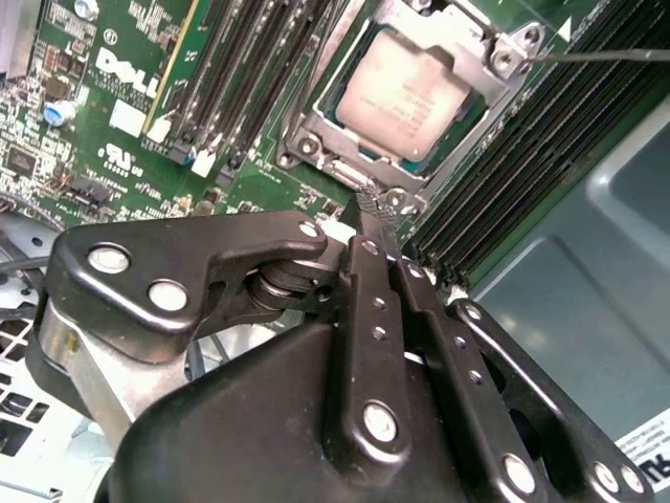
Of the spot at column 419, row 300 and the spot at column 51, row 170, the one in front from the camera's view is the spot at column 419, row 300.
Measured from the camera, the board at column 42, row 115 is 7.0 inches away.
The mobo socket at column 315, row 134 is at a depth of 6.9 inches.
